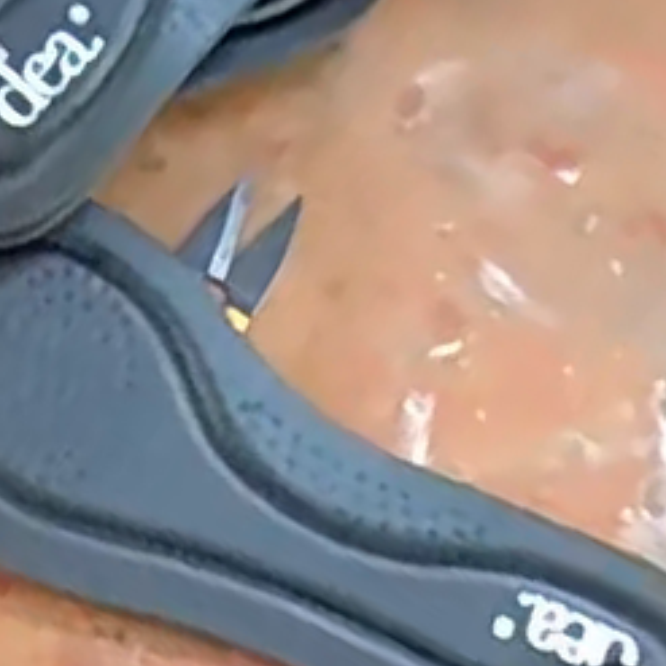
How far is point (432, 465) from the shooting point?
0.387m

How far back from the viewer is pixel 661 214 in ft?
1.389

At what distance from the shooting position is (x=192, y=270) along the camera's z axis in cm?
39.0

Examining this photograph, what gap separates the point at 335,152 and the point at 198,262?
0.161ft

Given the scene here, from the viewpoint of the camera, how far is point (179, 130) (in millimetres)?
406

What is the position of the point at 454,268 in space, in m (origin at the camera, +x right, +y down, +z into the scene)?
(0.030, -0.016, 0.410)

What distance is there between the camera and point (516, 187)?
0.421m

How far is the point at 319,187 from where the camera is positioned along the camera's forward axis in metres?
0.410

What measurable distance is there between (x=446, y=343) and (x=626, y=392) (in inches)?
1.76

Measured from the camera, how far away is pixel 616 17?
0.444m

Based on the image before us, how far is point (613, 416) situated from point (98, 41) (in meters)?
0.152

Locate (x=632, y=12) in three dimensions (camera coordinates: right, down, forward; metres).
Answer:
(0.081, -0.087, 0.446)

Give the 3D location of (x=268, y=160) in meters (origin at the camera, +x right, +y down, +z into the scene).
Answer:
(-0.016, -0.044, 0.409)

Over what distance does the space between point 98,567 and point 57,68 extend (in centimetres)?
11.2

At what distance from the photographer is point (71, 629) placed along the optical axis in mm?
362

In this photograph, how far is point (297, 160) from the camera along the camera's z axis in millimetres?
411

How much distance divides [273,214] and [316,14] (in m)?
0.051

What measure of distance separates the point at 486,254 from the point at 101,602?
5.11 inches

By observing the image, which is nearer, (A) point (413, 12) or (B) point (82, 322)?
(B) point (82, 322)
